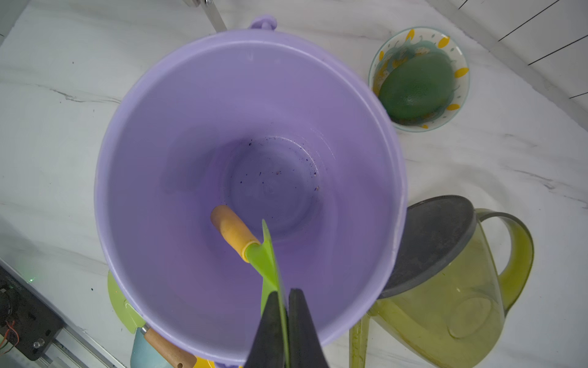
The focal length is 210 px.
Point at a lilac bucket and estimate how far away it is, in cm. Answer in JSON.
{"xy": [299, 160], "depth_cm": 25.5}
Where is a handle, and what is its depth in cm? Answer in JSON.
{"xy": [513, 277], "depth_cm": 26.2}
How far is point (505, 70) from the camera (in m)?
0.30
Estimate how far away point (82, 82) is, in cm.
31.7
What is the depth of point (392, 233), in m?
0.13
